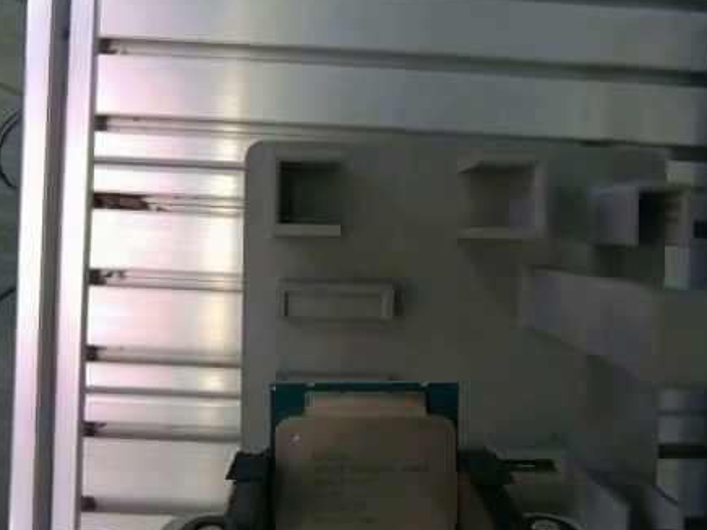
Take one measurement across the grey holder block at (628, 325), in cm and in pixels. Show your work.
Physical size ≈ 2.8 cm
Endpoints: (622, 368), (634, 285)
Apparent size = √((634 - 622)² + (368 - 285)²) = 84 px
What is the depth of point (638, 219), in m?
0.291
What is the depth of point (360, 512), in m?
0.142
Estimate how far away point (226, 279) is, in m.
0.331
